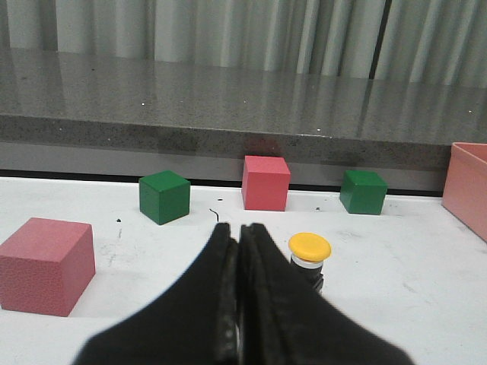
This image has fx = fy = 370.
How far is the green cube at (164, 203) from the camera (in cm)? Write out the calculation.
Actual span ~ 6.9 cm
Edges: (163, 171), (165, 222)
Span in the image = sqrt((165 - 163)**2 + (222 - 171)**2) = 51 px
Depth = focal length * actual span / span in the image = 370 * 6.9 / 51 = 50.1 cm
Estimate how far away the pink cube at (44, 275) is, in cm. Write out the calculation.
Actual span ~ 8.3 cm
Edges: (41, 313), (51, 220)
Span in the image = sqrt((51 - 41)**2 + (313 - 220)**2) = 94 px
Depth = focal length * actual span / span in the image = 370 * 8.3 / 94 = 32.7 cm
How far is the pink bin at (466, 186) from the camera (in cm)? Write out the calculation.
Actual span ~ 12.1 cm
Edges: (464, 143), (464, 223)
Span in the image = 223 - 143 = 80 px
Depth = focal length * actual span / span in the image = 370 * 12.1 / 80 = 56.0 cm
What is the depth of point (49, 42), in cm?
111.9
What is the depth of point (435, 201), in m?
0.611
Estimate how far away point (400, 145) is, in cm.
58.2
